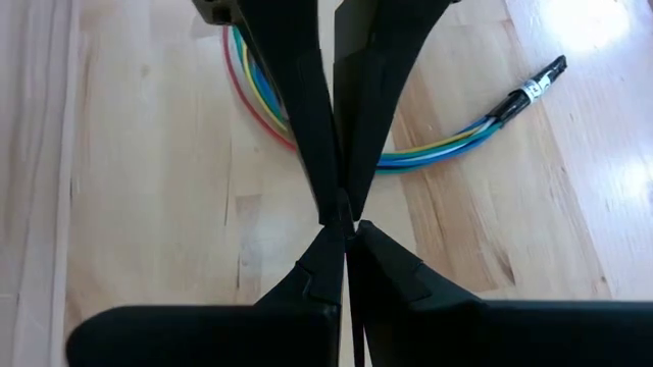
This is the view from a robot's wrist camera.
<question>How far into the scene is pixel x=79, y=230, counting from the camera? Answer in cm. Reply in plain English.</question>
<answer>The distance from the camera to pixel x=79, y=230 comes out to 17.5 centimeters.</answer>
<question>Which has the lower depth value, pixel x=427, y=247 or pixel x=275, y=85? Reply in plain English.</question>
<answer>Looking at pixel x=427, y=247 and pixel x=275, y=85, the camera sits closer to pixel x=275, y=85.</answer>
<question>Estimate, in the real 3D scene, the distance from pixel x=275, y=85 to pixel x=554, y=115. Answer in cm. Reply in plain English.</question>
<answer>Between pixel x=275, y=85 and pixel x=554, y=115, the distance is 18.0 centimeters.</answer>
<question>Can you measure pixel x=427, y=247 to pixel x=395, y=265? Answer in cm. Reply in plain English.</question>
<answer>Measured in 3D, the distance from pixel x=427, y=247 to pixel x=395, y=265 is 10.6 centimeters.</answer>
<question>distance from camera to pixel x=221, y=287? Answer in cm. Reply in plain English.</question>
<answer>In camera coordinates, pixel x=221, y=287 has a depth of 16.7 centimeters.</answer>
<question>Looking at this photo, what's the depth of pixel x=554, y=115? Answer in cm. Reply in plain English.</question>
<answer>Judging by eye, pixel x=554, y=115 is 18.9 centimeters from the camera.</answer>
<question>Give the depth of pixel x=395, y=265 relative to the camera. Answer in cm. Reply in plain English.</question>
<answer>Relative to the camera, pixel x=395, y=265 sits at a depth of 7.3 centimeters.</answer>
